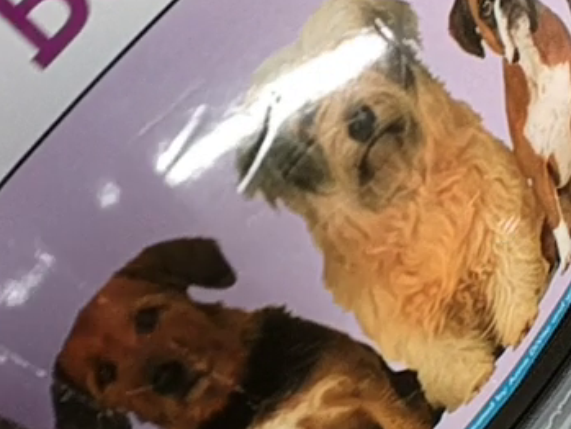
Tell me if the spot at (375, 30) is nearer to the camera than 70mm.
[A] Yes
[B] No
B
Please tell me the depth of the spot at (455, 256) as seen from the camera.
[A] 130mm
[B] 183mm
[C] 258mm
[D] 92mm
A
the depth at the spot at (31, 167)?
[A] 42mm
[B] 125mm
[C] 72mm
C
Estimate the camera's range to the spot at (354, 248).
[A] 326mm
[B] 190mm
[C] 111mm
C
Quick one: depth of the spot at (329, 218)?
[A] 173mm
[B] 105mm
B
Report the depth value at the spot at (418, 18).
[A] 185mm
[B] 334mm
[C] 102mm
C
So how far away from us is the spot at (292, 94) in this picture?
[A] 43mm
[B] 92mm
B
